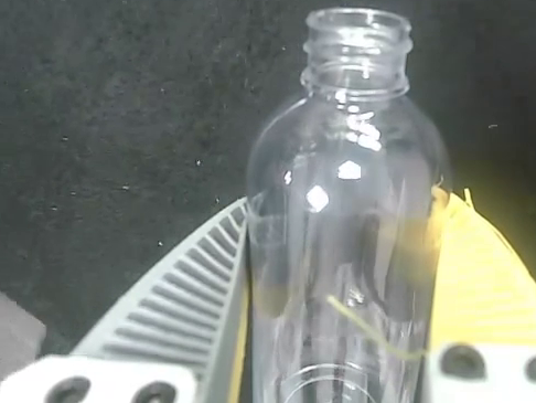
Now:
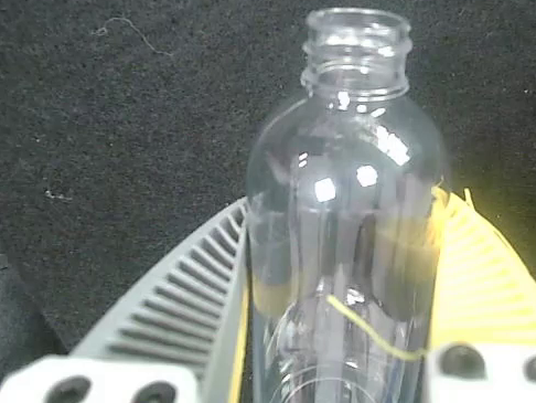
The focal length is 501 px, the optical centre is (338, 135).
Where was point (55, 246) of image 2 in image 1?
out of view
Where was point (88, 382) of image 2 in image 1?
on the gripper
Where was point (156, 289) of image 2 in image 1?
on the gripper
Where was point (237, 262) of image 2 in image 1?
on the gripper
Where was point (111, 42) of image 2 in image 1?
out of view
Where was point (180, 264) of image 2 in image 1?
on the gripper
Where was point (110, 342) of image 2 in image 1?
on the gripper
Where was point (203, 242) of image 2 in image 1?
on the gripper
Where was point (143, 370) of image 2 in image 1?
on the gripper
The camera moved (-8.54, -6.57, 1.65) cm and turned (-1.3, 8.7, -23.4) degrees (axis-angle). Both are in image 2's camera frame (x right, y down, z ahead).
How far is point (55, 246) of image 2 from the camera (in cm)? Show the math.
Same point in image 1: out of view, so can't triangulate
Estimated depth ~ 16.4 cm
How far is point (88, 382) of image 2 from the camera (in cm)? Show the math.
Same point in image 1: it moves with the camera, so can't triangulate
Estimated depth ~ 7.0 cm
